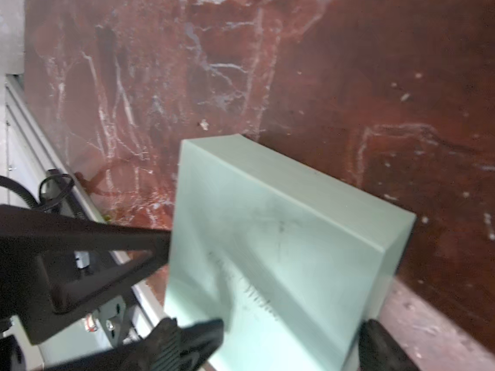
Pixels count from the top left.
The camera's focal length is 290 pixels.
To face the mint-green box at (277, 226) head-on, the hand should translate 4 millimetres to the right and 25 millimetres up.
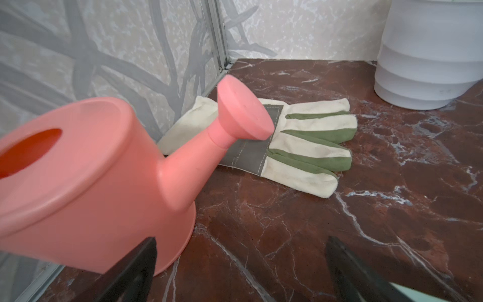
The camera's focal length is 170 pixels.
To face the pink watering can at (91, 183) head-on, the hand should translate 71 millimetres to the left and 39 millimetres up.
